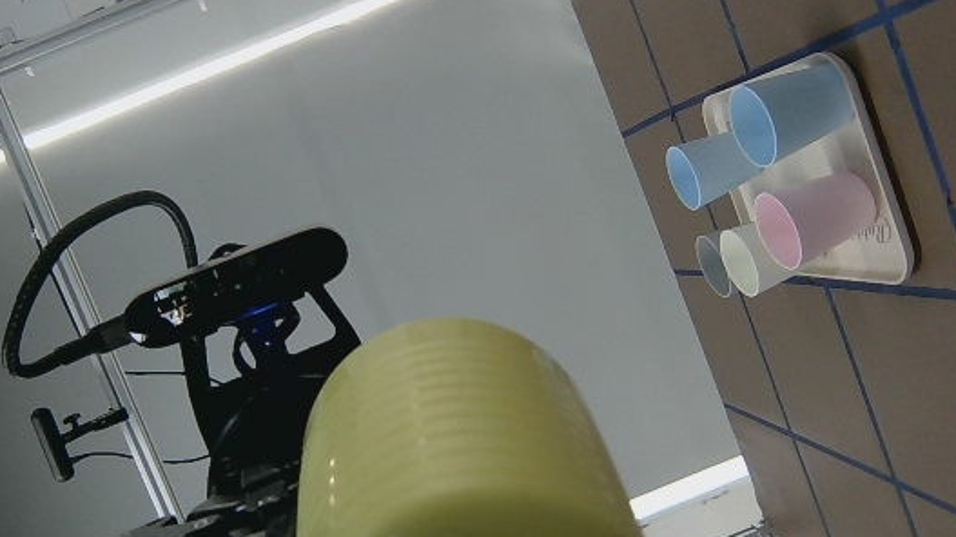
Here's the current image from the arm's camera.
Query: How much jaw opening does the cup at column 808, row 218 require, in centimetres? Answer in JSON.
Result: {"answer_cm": 6.3}
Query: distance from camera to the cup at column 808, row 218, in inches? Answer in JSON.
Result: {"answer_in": 30.0}
